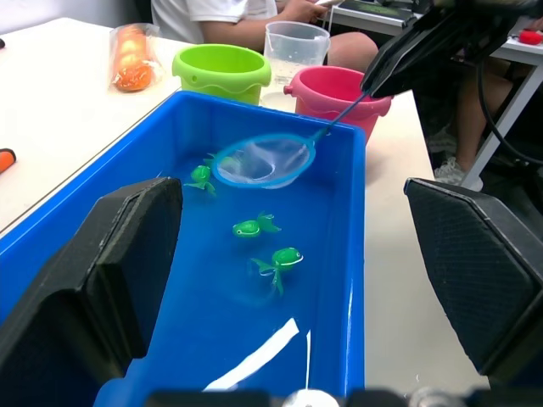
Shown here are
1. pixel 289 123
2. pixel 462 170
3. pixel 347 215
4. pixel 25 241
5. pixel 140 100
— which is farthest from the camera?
pixel 462 170

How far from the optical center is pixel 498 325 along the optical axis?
0.062 meters

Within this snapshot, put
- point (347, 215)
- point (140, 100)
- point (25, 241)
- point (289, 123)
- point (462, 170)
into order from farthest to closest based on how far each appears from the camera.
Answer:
1. point (462, 170)
2. point (140, 100)
3. point (289, 123)
4. point (347, 215)
5. point (25, 241)

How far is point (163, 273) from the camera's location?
0.079 m

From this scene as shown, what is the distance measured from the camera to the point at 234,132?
33.2 cm

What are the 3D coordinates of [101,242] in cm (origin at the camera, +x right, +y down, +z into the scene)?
(-3.1, 0.7, 6.0)

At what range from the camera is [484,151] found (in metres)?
1.351

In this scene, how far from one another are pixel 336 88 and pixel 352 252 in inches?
11.59

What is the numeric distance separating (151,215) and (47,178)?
318 mm

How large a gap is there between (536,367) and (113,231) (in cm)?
8.0

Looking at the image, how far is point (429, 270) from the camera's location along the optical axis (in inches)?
3.38

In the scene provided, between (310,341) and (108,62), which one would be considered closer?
(310,341)

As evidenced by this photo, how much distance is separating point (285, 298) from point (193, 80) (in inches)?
9.60

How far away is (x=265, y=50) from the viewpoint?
489 mm

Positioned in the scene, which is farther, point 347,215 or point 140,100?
point 140,100

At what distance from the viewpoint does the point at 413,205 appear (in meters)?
0.096

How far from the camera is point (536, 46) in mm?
1047

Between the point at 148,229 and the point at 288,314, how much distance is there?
6.69 inches

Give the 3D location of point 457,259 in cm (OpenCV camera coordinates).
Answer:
(4.1, 1.3, 7.3)

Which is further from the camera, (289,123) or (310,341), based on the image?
(289,123)

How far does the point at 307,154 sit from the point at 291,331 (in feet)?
0.479

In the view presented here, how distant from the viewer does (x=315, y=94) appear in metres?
0.332

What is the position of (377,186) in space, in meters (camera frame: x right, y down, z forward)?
(0.122, -0.017, 0.379)
